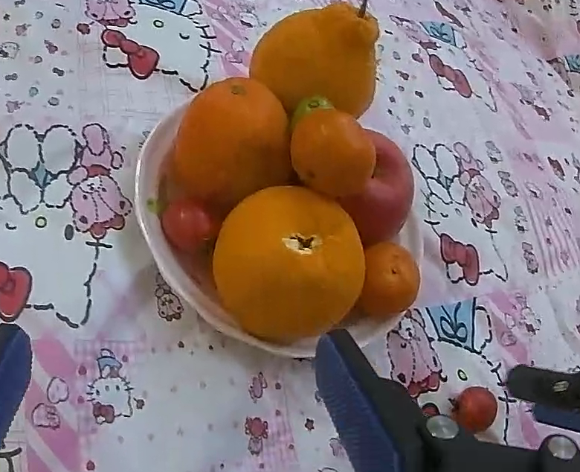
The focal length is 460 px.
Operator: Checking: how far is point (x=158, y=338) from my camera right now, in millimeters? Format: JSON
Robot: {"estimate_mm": 237}
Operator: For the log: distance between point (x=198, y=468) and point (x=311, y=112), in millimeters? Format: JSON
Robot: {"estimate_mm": 192}
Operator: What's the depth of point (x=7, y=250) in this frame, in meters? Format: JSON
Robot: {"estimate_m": 0.218}
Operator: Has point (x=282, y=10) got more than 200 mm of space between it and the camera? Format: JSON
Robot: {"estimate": true}
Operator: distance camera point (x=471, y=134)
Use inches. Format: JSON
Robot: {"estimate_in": 16.9}
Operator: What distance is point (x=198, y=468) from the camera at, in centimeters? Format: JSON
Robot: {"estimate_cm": 21.2}
